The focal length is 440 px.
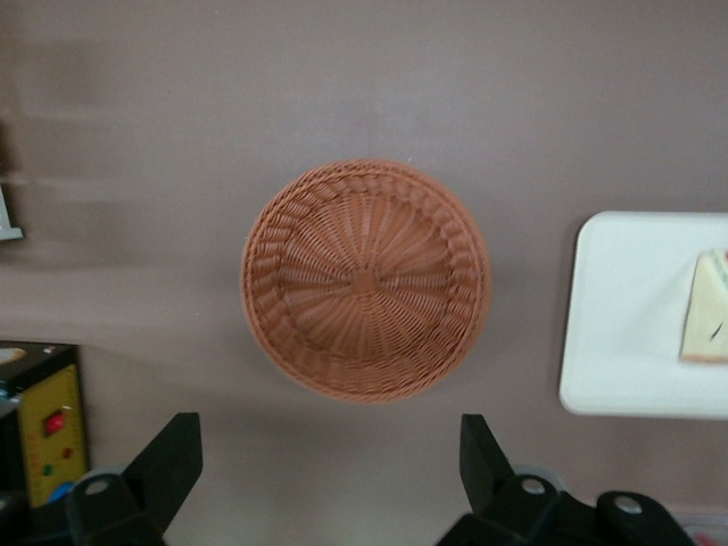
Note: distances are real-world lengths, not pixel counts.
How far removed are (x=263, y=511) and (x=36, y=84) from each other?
2.109ft

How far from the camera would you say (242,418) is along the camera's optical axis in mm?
620

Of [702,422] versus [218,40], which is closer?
[218,40]

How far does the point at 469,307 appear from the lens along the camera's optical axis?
1.734 ft

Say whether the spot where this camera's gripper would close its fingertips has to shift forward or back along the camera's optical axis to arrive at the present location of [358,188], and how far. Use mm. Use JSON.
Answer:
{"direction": "forward", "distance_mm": 361}

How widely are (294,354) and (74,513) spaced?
0.464m

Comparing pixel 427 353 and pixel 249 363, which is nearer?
pixel 427 353

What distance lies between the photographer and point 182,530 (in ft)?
2.172

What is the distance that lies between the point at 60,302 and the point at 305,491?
0.431 meters

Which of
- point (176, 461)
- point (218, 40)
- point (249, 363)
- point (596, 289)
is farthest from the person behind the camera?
point (249, 363)

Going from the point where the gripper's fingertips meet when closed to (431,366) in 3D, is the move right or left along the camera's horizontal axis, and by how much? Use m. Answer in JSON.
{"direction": "right", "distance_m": 0.092}

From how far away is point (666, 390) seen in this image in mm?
586

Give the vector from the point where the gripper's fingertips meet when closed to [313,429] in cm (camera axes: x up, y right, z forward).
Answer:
(-15.9, -6.3, 45.6)

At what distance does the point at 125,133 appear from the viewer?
0.545 meters

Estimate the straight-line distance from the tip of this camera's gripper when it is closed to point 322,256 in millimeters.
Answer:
399

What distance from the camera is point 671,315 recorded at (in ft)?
1.852

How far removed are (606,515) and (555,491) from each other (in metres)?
0.012

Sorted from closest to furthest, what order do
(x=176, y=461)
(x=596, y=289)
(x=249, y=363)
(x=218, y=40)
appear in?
(x=176, y=461) → (x=218, y=40) → (x=596, y=289) → (x=249, y=363)

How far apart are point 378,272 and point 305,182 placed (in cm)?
14.3

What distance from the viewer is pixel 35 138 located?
55.0 cm

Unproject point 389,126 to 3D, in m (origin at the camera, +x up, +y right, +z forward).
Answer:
(0.183, 0.027, 0.531)

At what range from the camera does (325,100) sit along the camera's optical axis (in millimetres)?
527

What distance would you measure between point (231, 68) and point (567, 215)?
445 mm

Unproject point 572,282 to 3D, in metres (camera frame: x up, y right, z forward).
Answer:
(-0.005, 0.262, 0.560)

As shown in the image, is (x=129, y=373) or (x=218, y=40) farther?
(x=129, y=373)

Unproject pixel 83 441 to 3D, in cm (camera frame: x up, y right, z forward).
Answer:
(-23.1, -40.2, 62.1)

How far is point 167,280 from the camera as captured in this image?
58.2cm
